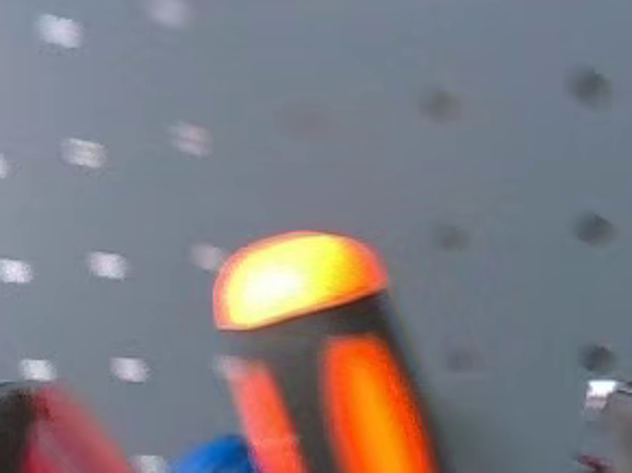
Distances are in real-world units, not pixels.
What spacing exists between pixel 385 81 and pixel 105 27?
2.65 inches

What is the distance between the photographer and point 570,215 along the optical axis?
19.0cm

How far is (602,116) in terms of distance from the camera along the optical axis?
184 millimetres

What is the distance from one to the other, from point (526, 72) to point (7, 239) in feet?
0.440

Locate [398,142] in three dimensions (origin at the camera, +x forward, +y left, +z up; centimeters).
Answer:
(19.5, -1.8, 2.0)

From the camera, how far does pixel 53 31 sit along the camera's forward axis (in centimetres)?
20.7

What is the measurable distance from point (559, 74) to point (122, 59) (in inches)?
3.85

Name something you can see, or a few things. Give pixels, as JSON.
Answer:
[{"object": "orange-and-black screwdriver", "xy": [346, 443]}]

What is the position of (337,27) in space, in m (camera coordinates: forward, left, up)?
(0.192, -0.004, 0.045)

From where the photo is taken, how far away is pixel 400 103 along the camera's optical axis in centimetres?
19.2

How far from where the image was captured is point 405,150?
0.638ft

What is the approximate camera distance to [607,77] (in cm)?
18.2

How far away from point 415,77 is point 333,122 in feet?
0.067

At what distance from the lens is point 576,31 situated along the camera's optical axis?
0.181 metres

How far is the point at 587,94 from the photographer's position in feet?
0.602
